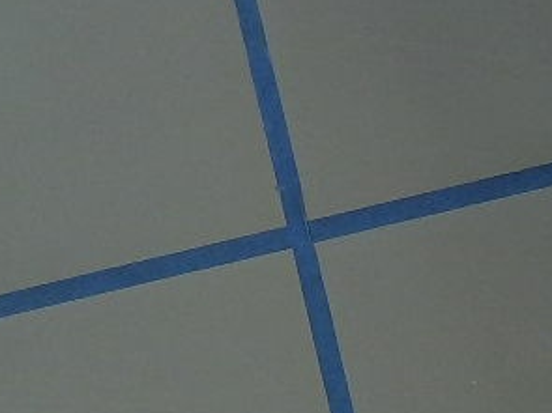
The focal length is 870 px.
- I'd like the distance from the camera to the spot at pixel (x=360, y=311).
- Around 378 mm
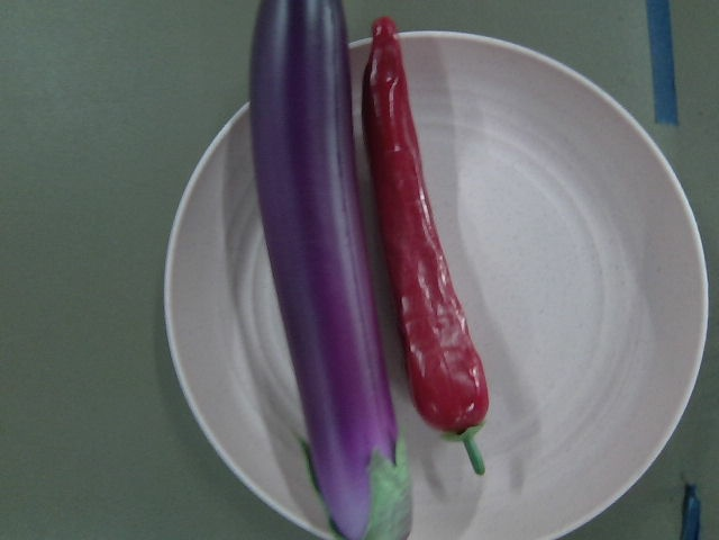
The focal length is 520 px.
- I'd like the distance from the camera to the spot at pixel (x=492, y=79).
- Around 232 mm
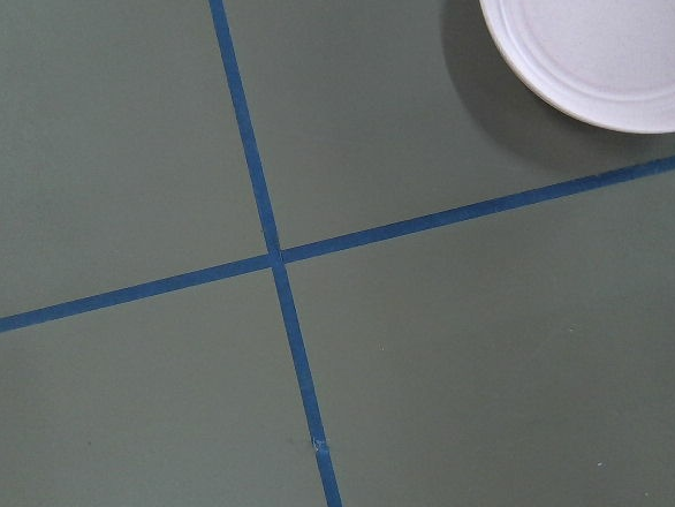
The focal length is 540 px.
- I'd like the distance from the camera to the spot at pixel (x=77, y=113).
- Around 391 mm
